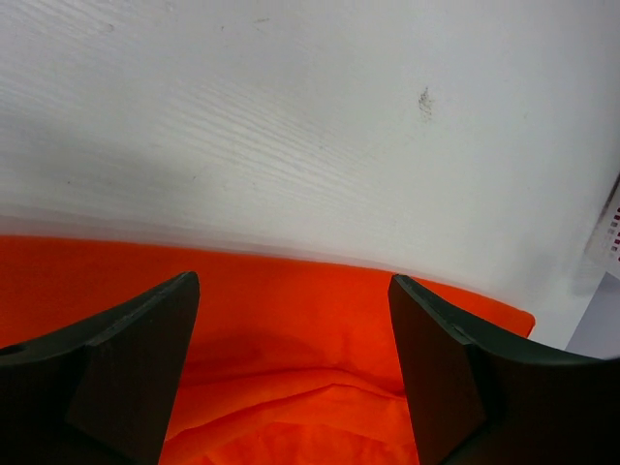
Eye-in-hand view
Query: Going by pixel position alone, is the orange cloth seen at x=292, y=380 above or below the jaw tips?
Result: below
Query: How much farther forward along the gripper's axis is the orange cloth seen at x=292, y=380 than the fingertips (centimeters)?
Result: roughly 1.0 cm
